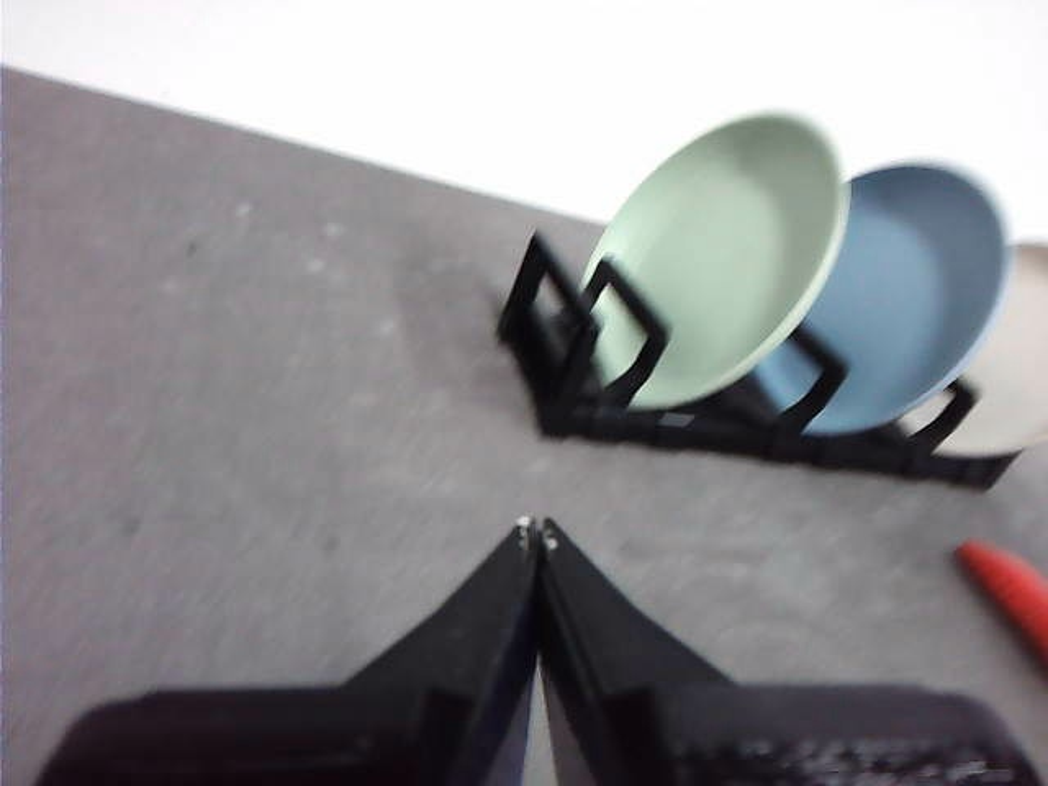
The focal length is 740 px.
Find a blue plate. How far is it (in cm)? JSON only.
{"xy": [904, 310], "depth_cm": 53.2}
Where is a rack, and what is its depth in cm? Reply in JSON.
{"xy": [551, 343], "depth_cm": 47.2}
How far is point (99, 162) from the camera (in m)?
0.529
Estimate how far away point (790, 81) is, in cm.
82.2
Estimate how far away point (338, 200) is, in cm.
63.3
